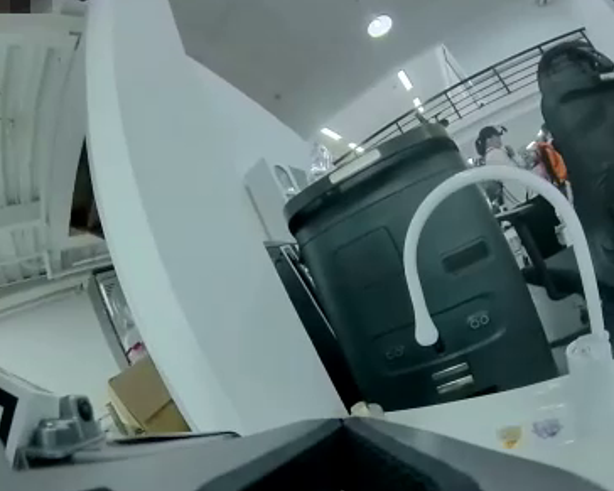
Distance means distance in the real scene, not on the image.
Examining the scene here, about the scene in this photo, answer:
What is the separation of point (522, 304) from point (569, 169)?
418mm

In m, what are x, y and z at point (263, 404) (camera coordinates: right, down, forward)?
(-0.082, 0.271, 0.389)

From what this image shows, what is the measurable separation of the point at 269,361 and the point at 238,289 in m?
0.148

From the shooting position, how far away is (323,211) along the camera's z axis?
0.676 m

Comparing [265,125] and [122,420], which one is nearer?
[122,420]

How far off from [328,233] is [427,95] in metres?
5.853

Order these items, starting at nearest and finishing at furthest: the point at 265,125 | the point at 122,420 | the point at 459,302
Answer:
the point at 459,302, the point at 122,420, the point at 265,125

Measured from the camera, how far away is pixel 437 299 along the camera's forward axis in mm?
550

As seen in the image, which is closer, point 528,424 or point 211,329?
point 528,424

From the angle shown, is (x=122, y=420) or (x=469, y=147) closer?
(x=122, y=420)

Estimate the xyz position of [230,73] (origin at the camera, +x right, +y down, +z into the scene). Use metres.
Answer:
(-1.420, -3.115, 4.306)

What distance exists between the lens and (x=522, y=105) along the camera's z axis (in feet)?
12.125

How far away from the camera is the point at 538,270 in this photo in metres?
0.699

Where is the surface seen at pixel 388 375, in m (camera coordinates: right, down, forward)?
(0.216, 0.346, 0.598)

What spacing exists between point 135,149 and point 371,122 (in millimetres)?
5873

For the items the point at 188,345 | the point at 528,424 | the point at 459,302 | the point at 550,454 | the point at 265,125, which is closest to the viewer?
the point at 550,454

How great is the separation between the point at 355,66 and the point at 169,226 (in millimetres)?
5820

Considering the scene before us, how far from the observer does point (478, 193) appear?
22.01 inches

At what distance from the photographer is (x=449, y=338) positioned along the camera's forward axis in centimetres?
53.3

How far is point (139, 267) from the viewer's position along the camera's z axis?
1.481 feet

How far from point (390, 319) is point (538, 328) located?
0.415 m

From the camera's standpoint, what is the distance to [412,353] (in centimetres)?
57.1

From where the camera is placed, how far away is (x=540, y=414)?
0.216 metres
